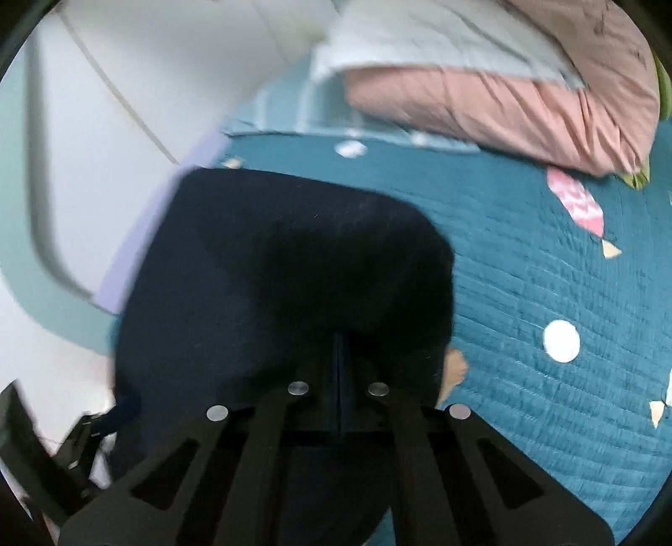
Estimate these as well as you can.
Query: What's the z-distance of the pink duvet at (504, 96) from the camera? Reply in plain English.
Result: Its depth is about 18.7 centimeters.
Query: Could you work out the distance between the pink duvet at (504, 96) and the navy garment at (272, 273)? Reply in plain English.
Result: 29.6 centimeters or so.
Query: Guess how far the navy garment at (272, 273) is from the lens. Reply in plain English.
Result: Looks like 12.8 centimeters.
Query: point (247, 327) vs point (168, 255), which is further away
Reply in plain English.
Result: I think point (168, 255).
